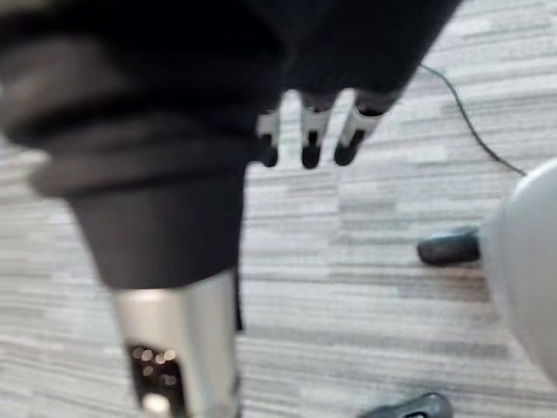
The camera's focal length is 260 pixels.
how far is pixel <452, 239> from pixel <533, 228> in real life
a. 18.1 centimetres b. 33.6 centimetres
b. 33.6 centimetres
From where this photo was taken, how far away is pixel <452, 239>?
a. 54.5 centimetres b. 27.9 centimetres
a. 54.5 centimetres
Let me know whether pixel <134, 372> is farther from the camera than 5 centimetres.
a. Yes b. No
a. Yes
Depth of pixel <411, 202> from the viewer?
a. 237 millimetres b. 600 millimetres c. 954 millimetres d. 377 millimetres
b. 600 millimetres
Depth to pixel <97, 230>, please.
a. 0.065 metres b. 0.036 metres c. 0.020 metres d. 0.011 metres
a. 0.065 metres
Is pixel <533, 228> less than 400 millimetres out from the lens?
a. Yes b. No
a. Yes
